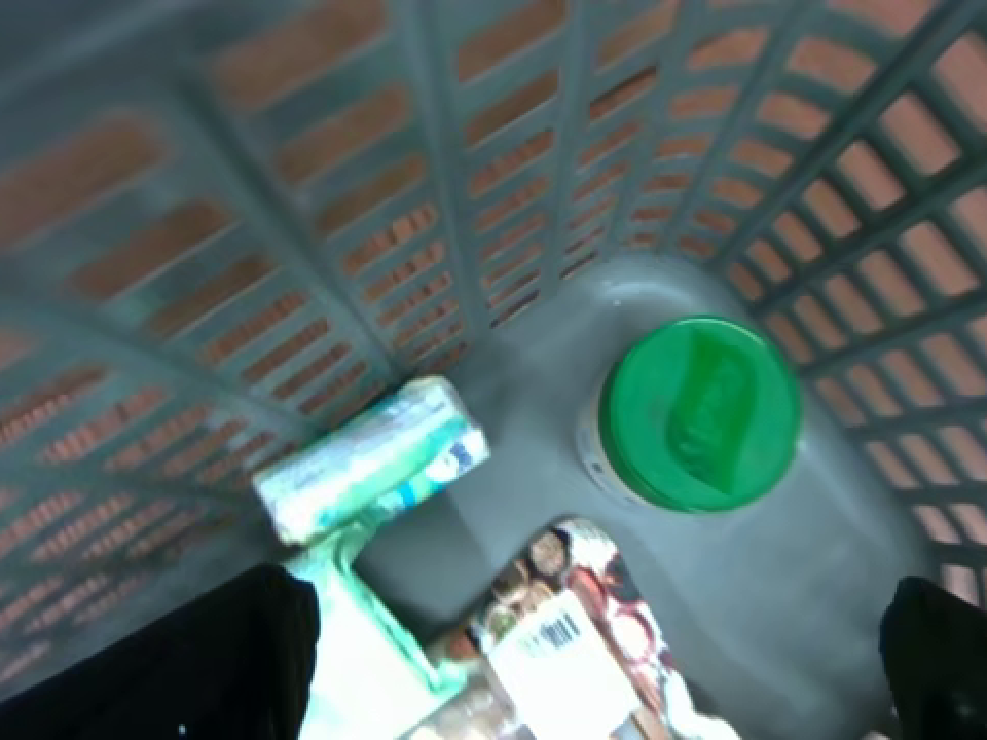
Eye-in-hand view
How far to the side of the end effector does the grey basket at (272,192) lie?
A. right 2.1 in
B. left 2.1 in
B.
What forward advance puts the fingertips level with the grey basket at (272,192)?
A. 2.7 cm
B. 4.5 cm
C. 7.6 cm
B.
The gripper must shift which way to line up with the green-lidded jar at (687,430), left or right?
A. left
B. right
B.
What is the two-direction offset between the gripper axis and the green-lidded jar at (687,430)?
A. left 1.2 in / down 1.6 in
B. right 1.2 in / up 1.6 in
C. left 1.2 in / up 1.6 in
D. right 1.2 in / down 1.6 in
D.
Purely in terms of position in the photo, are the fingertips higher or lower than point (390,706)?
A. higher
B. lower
A.
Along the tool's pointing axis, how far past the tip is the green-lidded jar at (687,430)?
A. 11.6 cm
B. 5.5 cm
A.
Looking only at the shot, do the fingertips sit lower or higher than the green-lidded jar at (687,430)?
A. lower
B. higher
A.
